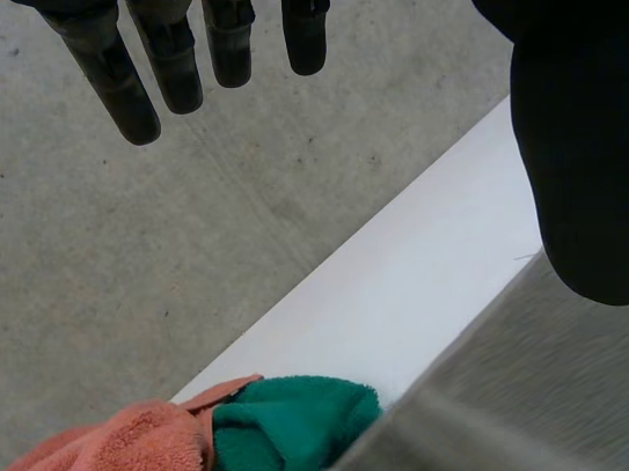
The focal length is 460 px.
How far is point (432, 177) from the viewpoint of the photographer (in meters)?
0.754

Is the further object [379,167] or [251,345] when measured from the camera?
[379,167]

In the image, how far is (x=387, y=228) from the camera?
675mm

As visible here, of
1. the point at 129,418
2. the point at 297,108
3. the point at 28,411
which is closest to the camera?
the point at 129,418

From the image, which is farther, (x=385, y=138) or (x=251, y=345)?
(x=385, y=138)

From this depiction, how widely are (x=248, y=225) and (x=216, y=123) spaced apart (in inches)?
6.33

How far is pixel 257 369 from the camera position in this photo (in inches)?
21.43

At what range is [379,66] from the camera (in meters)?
0.794

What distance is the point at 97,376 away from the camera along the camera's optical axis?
627mm

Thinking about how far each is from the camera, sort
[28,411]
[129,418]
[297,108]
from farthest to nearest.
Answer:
[297,108] → [28,411] → [129,418]

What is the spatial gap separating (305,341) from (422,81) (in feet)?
1.791

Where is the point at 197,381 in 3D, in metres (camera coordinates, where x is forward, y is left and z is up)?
(0.652, 0.169, -0.211)

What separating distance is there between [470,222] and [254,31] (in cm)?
45.3

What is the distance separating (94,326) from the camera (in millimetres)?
625

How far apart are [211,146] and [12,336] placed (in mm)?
370

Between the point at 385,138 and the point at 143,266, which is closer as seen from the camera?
the point at 143,266

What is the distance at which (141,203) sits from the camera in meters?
0.649

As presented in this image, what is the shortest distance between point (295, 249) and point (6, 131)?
42.6cm

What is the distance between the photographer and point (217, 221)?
689 mm

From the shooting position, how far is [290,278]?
2.401 ft

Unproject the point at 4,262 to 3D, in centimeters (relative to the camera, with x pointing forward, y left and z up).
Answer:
(58.6, 40.1, -3.5)

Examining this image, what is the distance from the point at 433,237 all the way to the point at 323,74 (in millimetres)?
368

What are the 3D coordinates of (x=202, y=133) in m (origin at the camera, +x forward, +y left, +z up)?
(0.681, 0.167, 0.151)
